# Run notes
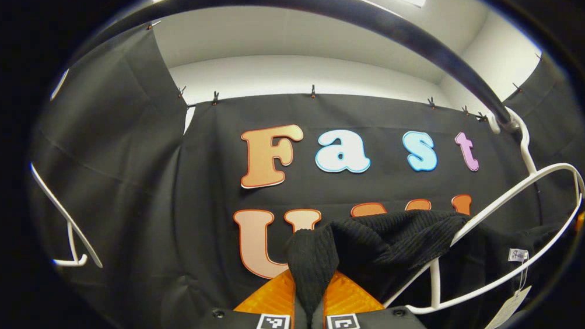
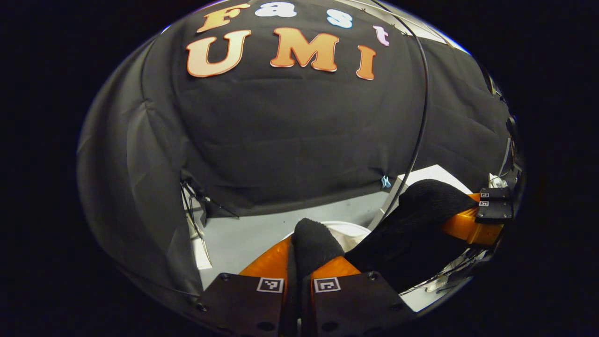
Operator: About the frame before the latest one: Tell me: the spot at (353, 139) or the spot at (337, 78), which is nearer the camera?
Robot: The spot at (353, 139).
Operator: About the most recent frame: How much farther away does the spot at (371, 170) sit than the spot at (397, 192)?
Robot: 573 mm.
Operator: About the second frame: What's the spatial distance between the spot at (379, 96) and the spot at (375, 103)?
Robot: 62 mm.
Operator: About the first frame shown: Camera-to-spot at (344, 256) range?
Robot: 135 mm.
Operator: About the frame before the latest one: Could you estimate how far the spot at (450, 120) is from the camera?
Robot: 768 mm.
